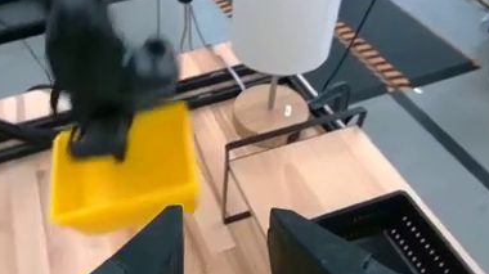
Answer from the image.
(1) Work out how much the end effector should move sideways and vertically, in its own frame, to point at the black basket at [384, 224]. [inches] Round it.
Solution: Move the gripper 8 in to the right and 7 in down.
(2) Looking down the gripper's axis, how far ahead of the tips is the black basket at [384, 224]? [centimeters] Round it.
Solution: 31 cm ahead.
